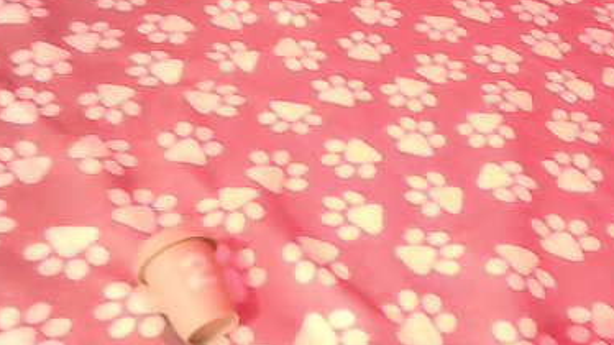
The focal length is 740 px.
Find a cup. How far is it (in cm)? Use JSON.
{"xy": [178, 266], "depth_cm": 29.9}
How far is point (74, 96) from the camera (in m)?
0.405
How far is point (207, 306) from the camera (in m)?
0.294
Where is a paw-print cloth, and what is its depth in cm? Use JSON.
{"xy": [465, 155], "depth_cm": 41.3}
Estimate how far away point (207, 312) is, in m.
0.292
